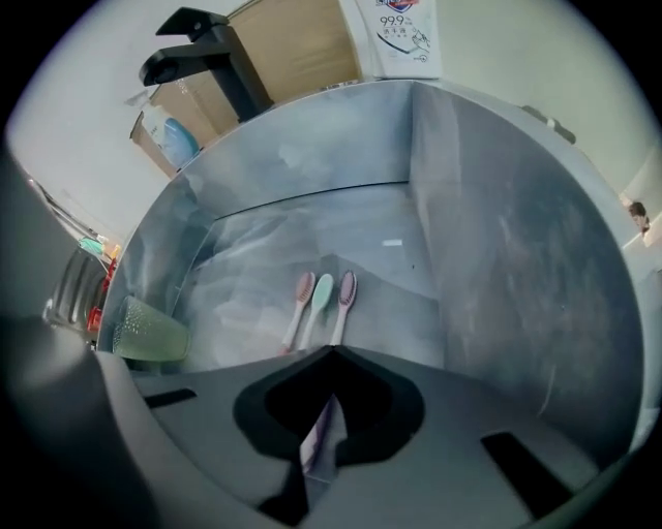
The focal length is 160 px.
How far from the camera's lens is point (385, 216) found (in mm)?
178

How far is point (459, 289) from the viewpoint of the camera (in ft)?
0.285

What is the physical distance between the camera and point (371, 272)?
0.150 metres

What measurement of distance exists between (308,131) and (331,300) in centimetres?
19.0

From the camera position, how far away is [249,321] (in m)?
0.158

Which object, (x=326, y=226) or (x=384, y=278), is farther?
(x=326, y=226)

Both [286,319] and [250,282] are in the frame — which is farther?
[250,282]

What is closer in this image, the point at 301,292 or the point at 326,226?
the point at 301,292

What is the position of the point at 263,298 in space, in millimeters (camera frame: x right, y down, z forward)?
(-81, 36, 169)

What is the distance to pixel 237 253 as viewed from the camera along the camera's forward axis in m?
0.221

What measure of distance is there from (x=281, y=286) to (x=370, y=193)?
0.169 m

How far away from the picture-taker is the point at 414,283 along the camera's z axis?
0.133 meters

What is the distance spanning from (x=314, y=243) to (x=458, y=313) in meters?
0.159

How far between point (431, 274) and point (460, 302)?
50 mm

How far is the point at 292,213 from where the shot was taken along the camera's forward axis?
0.745 feet

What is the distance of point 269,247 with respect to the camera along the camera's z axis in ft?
0.677

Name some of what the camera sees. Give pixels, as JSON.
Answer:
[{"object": "green cup", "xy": [144, 329]}, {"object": "black tap", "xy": [202, 48]}]

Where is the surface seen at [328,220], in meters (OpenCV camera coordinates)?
(-0.006, -0.061, 0.199)
